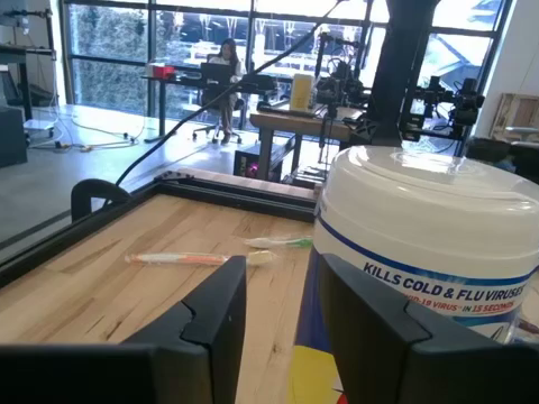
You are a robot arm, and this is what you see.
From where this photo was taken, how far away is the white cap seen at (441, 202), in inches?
5.6 inches

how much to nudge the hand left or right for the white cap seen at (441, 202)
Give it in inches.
2.5 inches right

